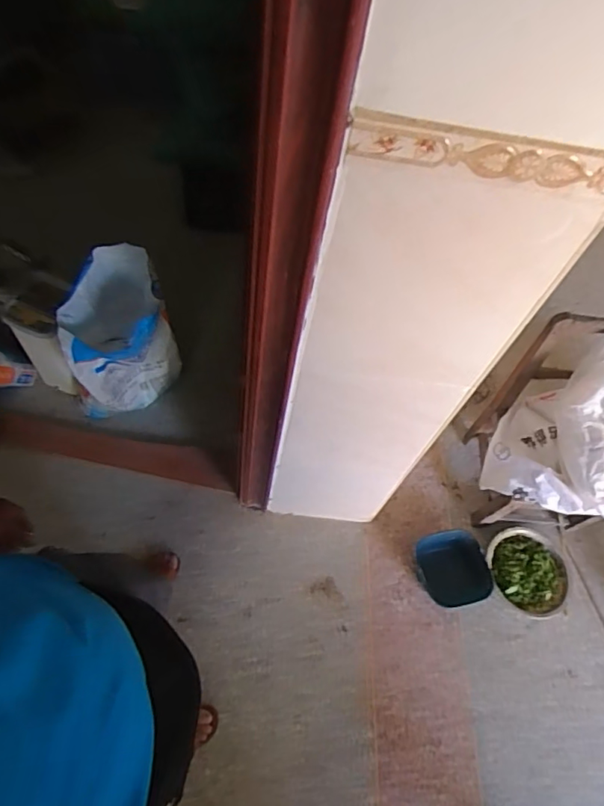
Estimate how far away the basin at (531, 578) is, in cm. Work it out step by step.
Edge pixels: (529, 529), (529, 616)
Physical span ≈ 26.5 cm
Span in the image = 616 − 529 = 87 px
Focal length ≈ 510 px
Depth = focal length × physical span / span in the image = 510 × 26.5 / 87 = 155.3 cm
